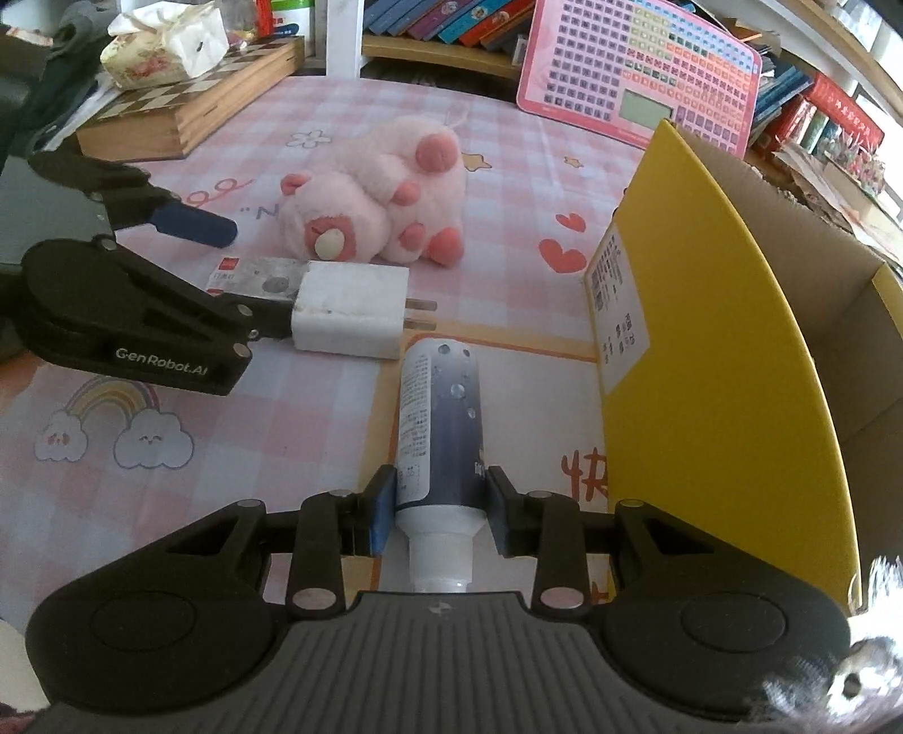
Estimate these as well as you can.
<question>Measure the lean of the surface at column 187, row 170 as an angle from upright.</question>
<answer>90 deg.</answer>
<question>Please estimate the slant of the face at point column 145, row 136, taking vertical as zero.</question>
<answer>7 deg.</answer>
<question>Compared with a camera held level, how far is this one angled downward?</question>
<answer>55 deg.</answer>
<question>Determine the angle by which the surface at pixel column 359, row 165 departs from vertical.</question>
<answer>51 deg.</answer>
